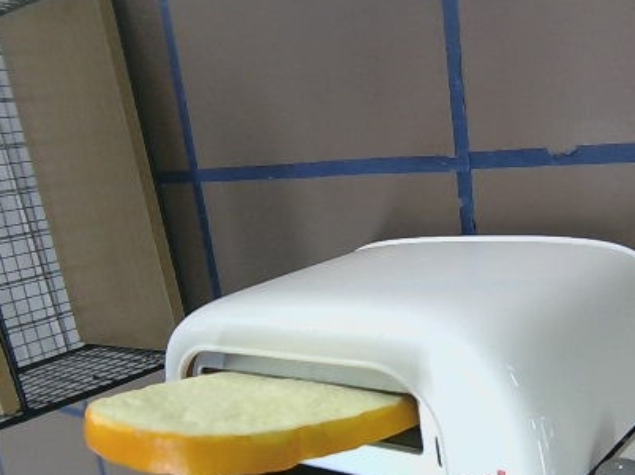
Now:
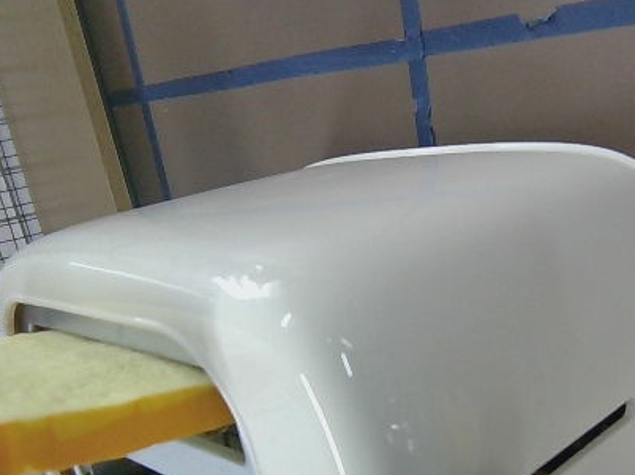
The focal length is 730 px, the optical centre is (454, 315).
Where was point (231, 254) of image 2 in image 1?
[422, 319]
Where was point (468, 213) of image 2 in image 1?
[553, 291]
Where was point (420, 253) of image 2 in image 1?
[539, 318]
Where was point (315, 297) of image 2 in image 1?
[491, 346]
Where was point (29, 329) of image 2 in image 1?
[199, 370]
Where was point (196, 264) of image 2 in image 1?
[397, 325]
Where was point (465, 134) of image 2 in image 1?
[501, 225]
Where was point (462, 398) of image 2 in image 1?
[574, 404]
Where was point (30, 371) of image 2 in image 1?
[269, 397]
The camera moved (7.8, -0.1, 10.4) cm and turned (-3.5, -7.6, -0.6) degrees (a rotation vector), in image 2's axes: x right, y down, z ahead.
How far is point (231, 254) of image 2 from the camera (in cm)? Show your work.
In image 1: (422, 319)
Lens distortion: small
Corrected for the turn = (422, 319) rotated by (3.5, 7.6, 0.6) degrees = (519, 274)
Disparity in x = 519 − 231 = 288 px
Pixels from centre = 519 − 454 = 65 px
Depth = (focal length × move right − pixels from centre × move ahead) ÷ disparity = (730 × 7.8 − 65 × 10.4) ÷ 288 = (5694 − 676) ÷ 288 = 5018 ÷ 288 = 17.4 cm
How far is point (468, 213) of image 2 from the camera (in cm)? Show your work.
In image 1: (553, 291)
Lens distortion: small
Corrected for the turn = (553, 291) rotated by (3.5, 7.6, 0.6) degrees = (655, 246)
Disparity in x = 655 − 468 = 187 px
Pixels from centre = 655 − 454 = 201 px
Depth = (focal length × move right − pixels from centre × move ahead) ÷ disparity = (730 × 7.8 − 201 × 10.4) ÷ 187 = (5694 − 2090.4) ÷ 187 = 3603.6 ÷ 187 = 19.3 cm
